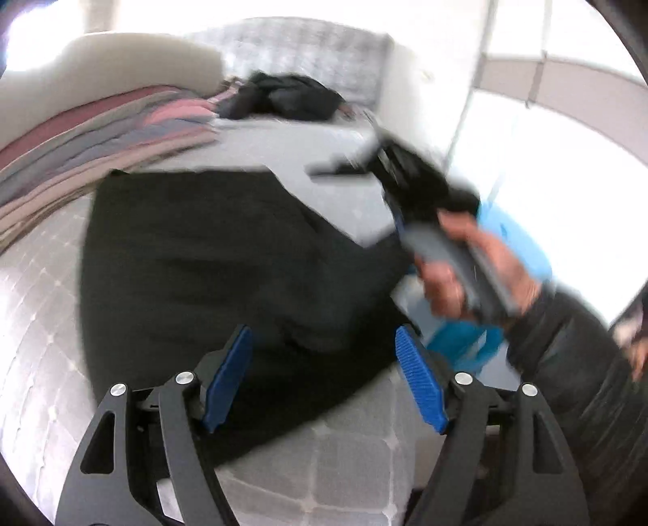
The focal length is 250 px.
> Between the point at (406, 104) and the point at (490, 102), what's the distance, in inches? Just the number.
25.4
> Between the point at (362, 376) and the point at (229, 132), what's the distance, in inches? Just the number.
36.5
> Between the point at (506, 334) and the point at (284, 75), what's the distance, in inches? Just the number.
57.6
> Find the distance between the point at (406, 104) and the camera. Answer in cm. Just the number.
150.8
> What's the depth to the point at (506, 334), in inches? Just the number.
6.0
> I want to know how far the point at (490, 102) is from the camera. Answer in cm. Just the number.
112.7
